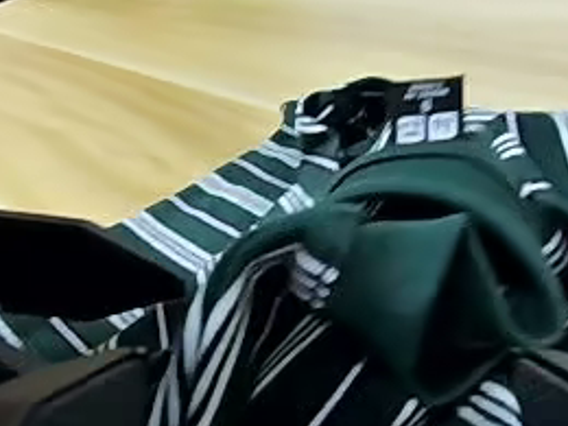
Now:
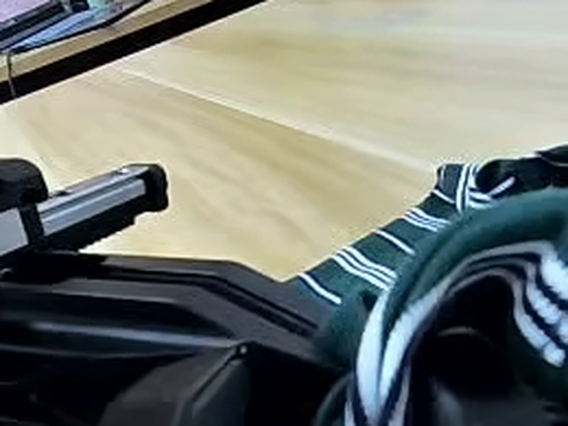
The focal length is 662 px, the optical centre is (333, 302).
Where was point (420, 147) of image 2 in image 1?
[273, 92]
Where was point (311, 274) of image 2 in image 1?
[175, 197]
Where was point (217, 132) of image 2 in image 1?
[81, 83]
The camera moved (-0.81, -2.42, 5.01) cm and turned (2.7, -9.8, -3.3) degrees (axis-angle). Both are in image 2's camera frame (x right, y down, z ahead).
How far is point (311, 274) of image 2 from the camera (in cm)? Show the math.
Match in image 1: (175, 197)
Lens distortion: small
Corrected for the turn = (175, 197) rotated by (-2.7, 9.8, 3.3) degrees = (297, 226)
Shift in y = 226 - 274 = -48 px
Pixels from centre = 226 - 302 = -76 px
Depth = (focal length × move down - pixels from centre × move ahead) / shift = (662 × (-2.42) - (-76) × 5.01) / (-48) = (-1602.04 - (-380.76)) / (-48) = -1221.28 / (-48) = 25.4 cm
